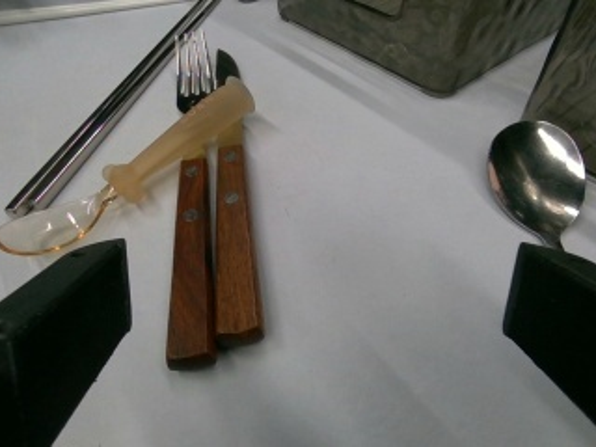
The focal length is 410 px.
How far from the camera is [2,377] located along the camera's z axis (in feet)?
0.170

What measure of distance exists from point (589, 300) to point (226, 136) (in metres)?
0.161

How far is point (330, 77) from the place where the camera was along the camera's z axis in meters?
0.239

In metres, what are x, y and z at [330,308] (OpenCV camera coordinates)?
(0.011, 0.030, 0.145)

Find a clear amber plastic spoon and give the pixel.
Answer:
(133, 176)

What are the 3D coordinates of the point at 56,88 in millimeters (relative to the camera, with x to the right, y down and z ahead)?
(-156, -87, 251)

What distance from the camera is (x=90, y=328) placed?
71mm

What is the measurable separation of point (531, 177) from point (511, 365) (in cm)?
7.6

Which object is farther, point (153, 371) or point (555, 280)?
point (153, 371)

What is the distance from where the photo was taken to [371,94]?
0.226 m

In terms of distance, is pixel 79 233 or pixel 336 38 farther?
pixel 336 38

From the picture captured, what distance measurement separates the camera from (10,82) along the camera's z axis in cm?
26.0

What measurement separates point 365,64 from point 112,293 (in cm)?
21.3

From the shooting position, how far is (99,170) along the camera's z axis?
0.199 m

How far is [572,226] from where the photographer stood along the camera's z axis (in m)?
0.164

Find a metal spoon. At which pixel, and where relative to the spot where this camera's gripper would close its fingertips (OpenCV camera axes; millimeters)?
[537,176], offset (92, -25, 52)

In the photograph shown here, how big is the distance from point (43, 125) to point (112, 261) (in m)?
0.196

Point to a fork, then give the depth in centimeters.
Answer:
[192,270], 14.7 centimeters

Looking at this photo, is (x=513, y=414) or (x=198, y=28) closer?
(x=513, y=414)

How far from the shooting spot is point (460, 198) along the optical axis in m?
0.174

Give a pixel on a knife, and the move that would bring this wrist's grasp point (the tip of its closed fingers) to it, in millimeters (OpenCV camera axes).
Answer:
(239, 259), offset (-24, 7, 35)
